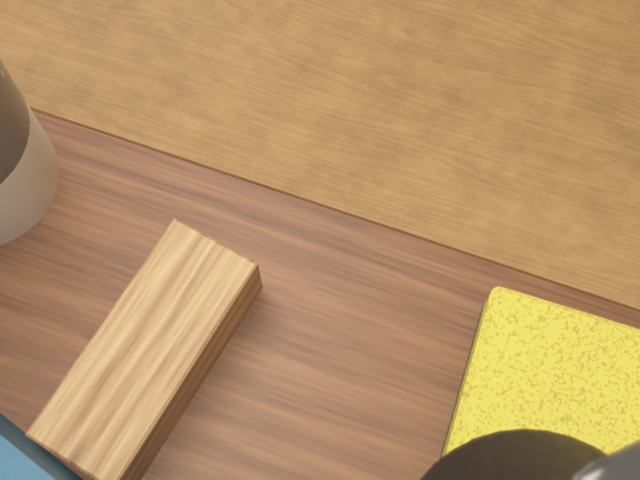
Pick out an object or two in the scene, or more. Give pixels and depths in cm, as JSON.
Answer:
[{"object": "block", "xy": [149, 356], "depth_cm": 31.7}]

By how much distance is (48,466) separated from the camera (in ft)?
0.92

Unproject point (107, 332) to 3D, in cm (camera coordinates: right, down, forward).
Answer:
(-7.3, 3.2, 32.0)

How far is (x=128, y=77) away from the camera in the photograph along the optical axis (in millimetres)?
1082

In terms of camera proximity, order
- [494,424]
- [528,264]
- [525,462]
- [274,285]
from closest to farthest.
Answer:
[525,462]
[494,424]
[274,285]
[528,264]

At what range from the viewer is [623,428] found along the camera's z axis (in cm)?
31.2

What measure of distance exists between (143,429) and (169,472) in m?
0.03

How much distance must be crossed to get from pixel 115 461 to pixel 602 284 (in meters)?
0.78

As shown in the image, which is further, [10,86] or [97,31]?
[97,31]

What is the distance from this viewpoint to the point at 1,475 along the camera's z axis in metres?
0.26

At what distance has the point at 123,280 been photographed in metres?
0.36

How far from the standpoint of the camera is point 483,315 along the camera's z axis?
0.33 m

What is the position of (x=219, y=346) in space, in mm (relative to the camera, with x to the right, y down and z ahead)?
(-37, 39, 338)

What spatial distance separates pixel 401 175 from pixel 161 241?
0.72 meters

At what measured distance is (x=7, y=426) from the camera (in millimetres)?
307

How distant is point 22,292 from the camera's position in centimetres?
35.6

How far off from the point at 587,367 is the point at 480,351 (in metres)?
0.04

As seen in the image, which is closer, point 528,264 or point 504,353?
point 504,353
